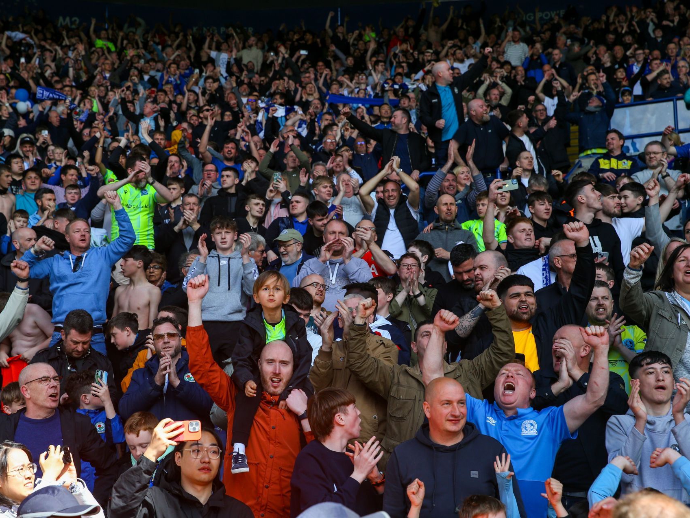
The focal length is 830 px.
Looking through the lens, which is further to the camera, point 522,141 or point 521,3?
point 521,3

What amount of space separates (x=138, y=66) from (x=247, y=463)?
43.6ft

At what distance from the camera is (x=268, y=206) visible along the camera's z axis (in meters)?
9.23

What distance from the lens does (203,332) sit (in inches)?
203

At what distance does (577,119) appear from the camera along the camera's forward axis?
12189 millimetres

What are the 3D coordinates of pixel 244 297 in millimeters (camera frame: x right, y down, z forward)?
(-845, 325, 6988)

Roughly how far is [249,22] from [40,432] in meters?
18.5

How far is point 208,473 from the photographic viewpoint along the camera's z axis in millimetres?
4337

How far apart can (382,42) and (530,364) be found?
568 inches

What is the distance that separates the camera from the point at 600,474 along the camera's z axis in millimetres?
4039

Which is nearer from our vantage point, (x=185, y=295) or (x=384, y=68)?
(x=185, y=295)

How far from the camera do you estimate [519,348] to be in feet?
18.0

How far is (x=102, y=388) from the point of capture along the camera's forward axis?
5715mm

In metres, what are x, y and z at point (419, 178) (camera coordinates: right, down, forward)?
(0.95, -1.03, 10.64)

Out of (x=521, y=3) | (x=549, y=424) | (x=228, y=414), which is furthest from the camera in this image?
(x=521, y=3)

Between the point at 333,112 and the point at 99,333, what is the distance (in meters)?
7.92

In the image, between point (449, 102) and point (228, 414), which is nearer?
point (228, 414)

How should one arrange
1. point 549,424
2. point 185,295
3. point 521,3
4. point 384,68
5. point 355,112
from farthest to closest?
point 521,3
point 384,68
point 355,112
point 185,295
point 549,424

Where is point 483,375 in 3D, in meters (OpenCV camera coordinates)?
(0.83, 0.70, 5.00)

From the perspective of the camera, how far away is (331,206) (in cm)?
868

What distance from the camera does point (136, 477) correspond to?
13.2 feet

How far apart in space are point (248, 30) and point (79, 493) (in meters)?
19.3

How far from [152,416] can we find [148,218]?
4.06m
